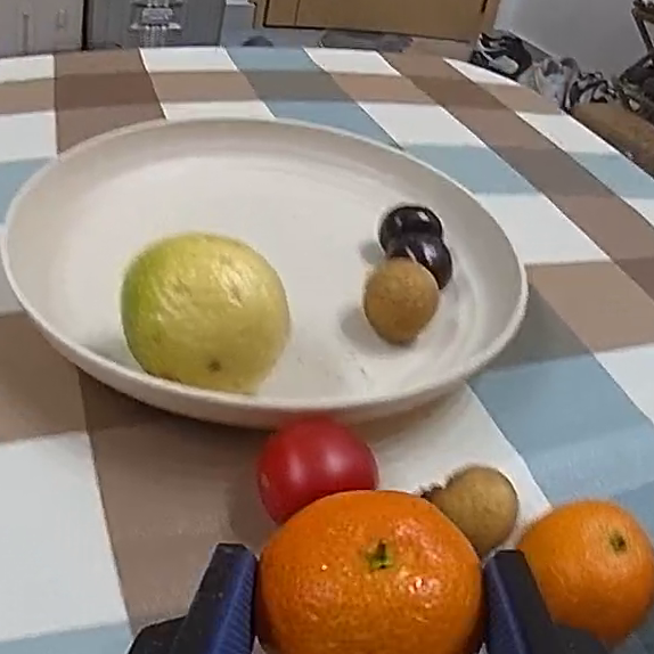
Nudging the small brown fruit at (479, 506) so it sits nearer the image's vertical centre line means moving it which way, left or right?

left

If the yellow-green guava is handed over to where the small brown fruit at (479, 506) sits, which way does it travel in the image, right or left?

right

